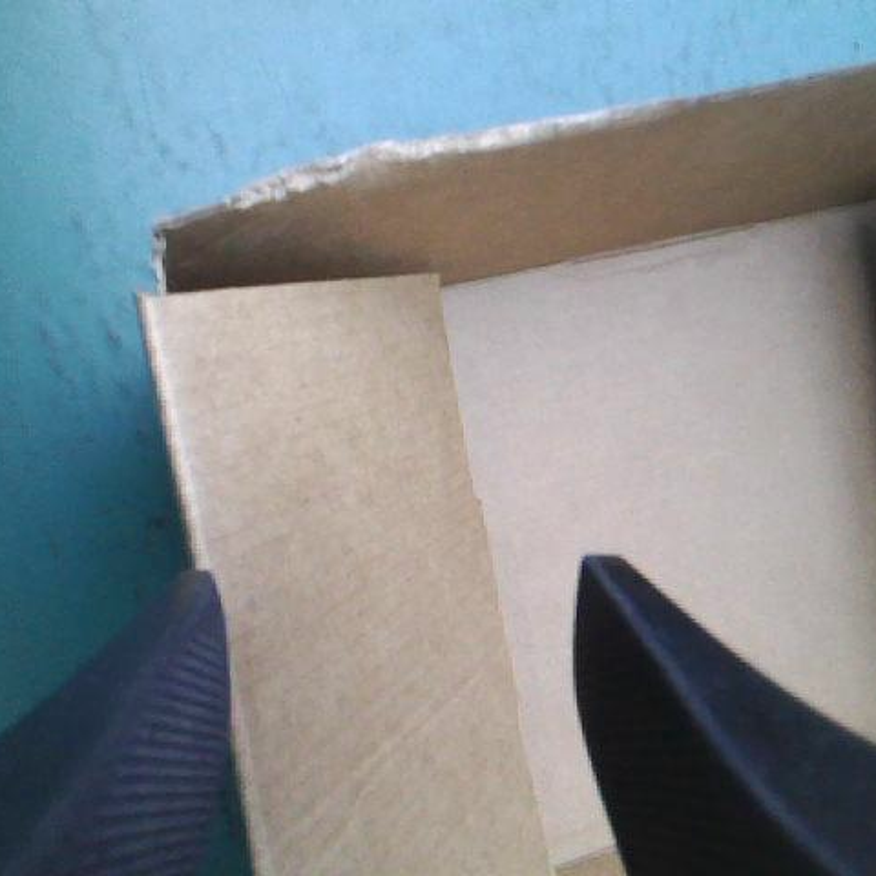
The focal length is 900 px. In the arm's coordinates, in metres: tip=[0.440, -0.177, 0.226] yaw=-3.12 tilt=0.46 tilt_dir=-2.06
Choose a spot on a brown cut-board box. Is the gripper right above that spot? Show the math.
Brown cut-board box: at (466, 364)
Spot straight below the gripper: (285, 526)
Gap right in the picture ≈ 0.052 m
Gap up in the picture ≈ 0.045 m
Picture right, in the arm's axes = (cos(yaw), sin(yaw)) = (cos(-3.12), sin(-3.12)) = (-1.000, -0.022)
Picture up, in the arm's axes = (-sin(yaw), cos(yaw)) = (0.022, -1.000)
Move = gap right × picture right + gap up × picture up = 0.052 × (-1.000, -0.022) + 0.045 × (0.022, -1.000) = (-0.051, -0.046) m
Goal = tip + move = (0.440, -0.177) + (-0.051, -0.046) = (0.389, -0.223) m
Distance to move = √((-0.051)² + (-0.046)²) = 0.069 m
Lined up (within 0.02 m)? 0.069 ≥ 0.02, so no
